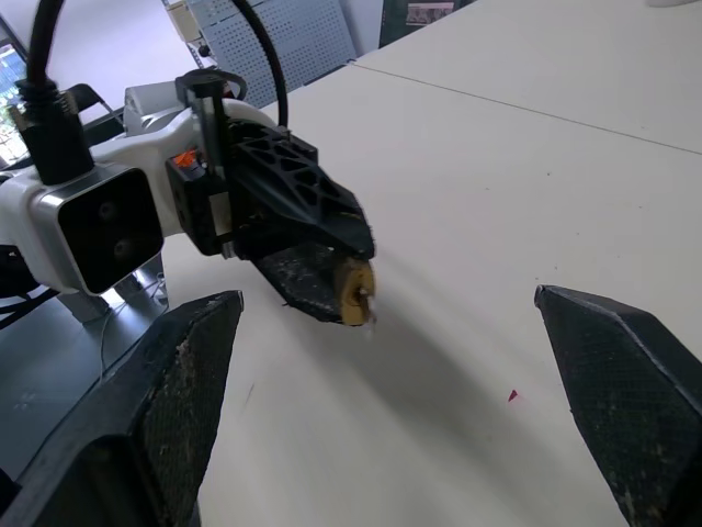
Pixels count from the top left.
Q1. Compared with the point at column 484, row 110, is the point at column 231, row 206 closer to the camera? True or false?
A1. True.

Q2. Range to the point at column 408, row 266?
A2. Roughly 29.7 centimetres.

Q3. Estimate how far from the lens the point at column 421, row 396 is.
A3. Roughly 22.1 centimetres.

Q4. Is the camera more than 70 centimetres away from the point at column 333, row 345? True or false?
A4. False.

